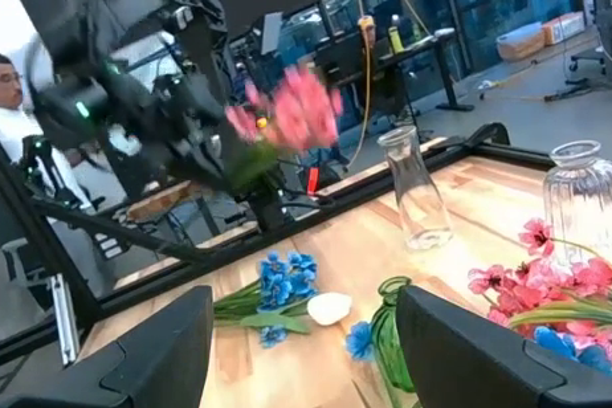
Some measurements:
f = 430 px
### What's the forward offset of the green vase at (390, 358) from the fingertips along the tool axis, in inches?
The green vase at (390, 358): 6.5 in.

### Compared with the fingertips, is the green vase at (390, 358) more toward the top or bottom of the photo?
The green vase at (390, 358) is closer to the bottom edge than the fingertips.

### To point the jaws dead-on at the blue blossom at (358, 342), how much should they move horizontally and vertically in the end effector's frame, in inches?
In the gripper frame, pointing the fingers straight at the blue blossom at (358, 342) calls for a shift of 2.3 in right and 6.0 in down.

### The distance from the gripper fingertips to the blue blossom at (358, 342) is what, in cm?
Roughly 26.4 cm.

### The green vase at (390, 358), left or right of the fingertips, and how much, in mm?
Roughly 73 mm right for the green vase at (390, 358).

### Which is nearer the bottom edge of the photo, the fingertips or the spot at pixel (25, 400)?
The spot at pixel (25, 400) is closer to the bottom edge than the fingertips.

